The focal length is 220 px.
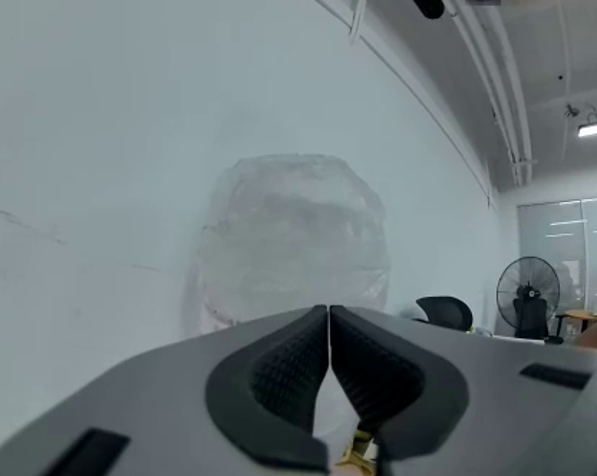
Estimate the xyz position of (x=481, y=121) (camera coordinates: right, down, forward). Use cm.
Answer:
(234.4, -143.9, 193.1)

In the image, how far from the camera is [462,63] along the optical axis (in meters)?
1.289

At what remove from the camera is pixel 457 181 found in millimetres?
1228

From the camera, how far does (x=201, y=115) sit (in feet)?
1.176

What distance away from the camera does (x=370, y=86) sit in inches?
25.75

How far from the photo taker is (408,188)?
0.793 metres

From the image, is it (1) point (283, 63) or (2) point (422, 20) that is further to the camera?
(2) point (422, 20)

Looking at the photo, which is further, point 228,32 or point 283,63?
point 283,63

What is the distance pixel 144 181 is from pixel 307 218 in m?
0.295

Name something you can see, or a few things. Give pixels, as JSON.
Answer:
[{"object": "fan", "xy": [527, 296]}]

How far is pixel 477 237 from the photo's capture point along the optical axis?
1.552 m

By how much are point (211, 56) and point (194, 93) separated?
0.344ft

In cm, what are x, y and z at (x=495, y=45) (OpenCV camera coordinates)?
(131.8, -126.2, 73.3)

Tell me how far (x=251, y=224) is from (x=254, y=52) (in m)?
0.471

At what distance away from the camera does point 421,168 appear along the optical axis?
87.2cm

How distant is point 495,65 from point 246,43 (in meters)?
1.777

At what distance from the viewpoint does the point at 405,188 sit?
2.545ft

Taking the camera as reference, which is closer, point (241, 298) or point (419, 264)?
point (241, 298)
